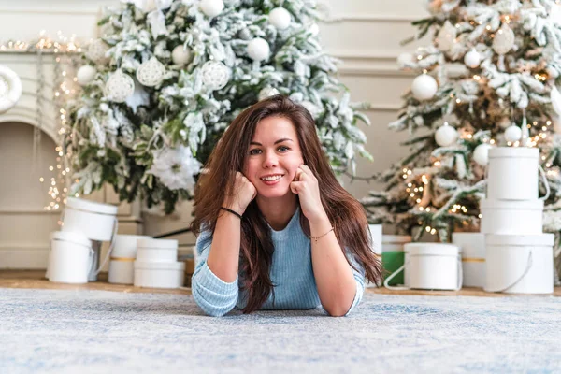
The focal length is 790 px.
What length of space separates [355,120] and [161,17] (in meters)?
0.86

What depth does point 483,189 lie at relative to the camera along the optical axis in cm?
318

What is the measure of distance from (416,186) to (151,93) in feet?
3.90

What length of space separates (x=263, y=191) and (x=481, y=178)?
72.2 inches

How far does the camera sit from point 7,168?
3895 millimetres

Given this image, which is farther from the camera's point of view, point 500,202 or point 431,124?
point 431,124

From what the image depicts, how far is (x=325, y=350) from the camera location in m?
1.23

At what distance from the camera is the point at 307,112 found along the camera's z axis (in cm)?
188

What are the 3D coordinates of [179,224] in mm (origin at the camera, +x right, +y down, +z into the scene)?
(-494, 186, 3861)

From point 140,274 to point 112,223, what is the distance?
29 cm

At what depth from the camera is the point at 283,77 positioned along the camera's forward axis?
9.91 ft

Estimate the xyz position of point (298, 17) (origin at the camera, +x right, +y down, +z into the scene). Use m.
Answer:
(0.07, -0.68, 3.14)

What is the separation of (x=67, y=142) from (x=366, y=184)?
1475 millimetres

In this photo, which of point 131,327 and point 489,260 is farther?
point 489,260

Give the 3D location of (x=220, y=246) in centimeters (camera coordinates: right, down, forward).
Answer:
(-13, 13, 170)

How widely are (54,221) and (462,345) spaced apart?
9.55 feet

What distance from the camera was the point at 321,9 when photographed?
3.60 meters

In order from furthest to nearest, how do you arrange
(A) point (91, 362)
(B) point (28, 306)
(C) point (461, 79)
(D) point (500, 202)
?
(C) point (461, 79) → (D) point (500, 202) → (B) point (28, 306) → (A) point (91, 362)

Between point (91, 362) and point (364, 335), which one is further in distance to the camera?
point (364, 335)

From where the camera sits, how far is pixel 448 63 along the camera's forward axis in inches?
144

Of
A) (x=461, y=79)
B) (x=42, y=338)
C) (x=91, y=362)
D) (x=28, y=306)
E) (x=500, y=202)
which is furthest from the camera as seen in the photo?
(x=461, y=79)

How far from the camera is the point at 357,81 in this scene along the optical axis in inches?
154

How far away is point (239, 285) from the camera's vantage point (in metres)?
1.83
